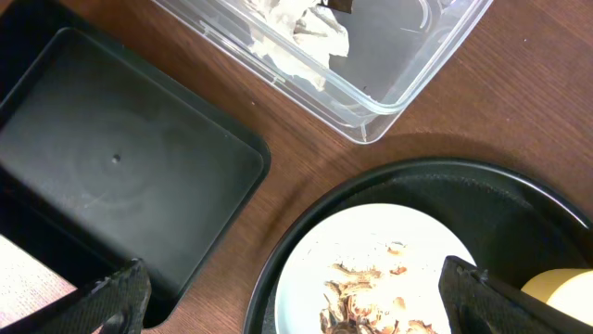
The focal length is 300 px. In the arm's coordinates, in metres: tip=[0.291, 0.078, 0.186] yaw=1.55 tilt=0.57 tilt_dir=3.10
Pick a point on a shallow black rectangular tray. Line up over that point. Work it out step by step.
Shallow black rectangular tray: at (134, 168)
Where the gripper would land: (294, 226)
Error right in the image ≈ -0.156 m
Error up in the image ≈ 0.054 m
Image right, in the arm's axes = (cos(yaw), sin(yaw)) = (cos(1.55), sin(1.55)) = (0.021, 1.000)
Image up, in the arm's axes = (-sin(yaw), cos(yaw)) = (-1.000, 0.021)
Move = error right · image right + error up · image up = -0.156 · (0.021, 1.000) + 0.054 · (-1.000, 0.021) = (-0.057, -0.155) m
New position = tip + move = (0.291, 0.078) + (-0.057, -0.155) = (0.234, -0.077) m
Length of the move = √((-0.057)² + (-0.155)²) = 0.165 m
Lined up before moving (within 0.02 m)? 0.165 ≥ 0.02, so no
